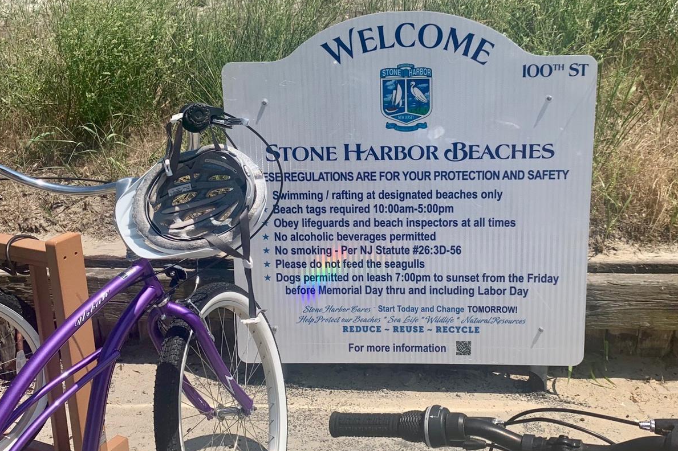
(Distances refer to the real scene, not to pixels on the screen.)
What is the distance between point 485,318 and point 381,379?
2.09ft

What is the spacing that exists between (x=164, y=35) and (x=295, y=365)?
274 cm

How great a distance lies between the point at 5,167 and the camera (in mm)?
2181

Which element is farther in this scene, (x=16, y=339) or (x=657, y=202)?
(x=657, y=202)

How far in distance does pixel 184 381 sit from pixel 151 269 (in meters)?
0.40

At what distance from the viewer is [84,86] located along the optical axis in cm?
474

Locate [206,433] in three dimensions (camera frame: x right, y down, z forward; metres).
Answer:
(-0.56, 0.89, 3.15)

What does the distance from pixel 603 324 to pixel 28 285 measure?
2.78m

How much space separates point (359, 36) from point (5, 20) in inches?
207

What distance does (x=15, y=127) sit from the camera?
16.7 ft

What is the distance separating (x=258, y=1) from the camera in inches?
216

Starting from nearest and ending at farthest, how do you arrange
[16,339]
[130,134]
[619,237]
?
[16,339]
[619,237]
[130,134]

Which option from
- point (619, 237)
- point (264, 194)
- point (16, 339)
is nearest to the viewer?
point (264, 194)

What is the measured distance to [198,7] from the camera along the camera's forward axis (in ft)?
21.2

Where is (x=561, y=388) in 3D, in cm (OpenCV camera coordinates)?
(105, 77, 336)

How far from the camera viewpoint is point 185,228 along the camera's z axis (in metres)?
2.03

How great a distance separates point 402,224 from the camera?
3147 millimetres

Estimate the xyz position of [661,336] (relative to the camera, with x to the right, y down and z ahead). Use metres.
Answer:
(1.57, 0.54, 3.43)

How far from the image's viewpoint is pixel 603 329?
3.40m

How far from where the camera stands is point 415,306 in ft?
10.7

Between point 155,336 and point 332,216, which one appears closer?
point 155,336

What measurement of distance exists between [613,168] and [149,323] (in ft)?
8.80

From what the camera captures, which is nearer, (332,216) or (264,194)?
(264,194)
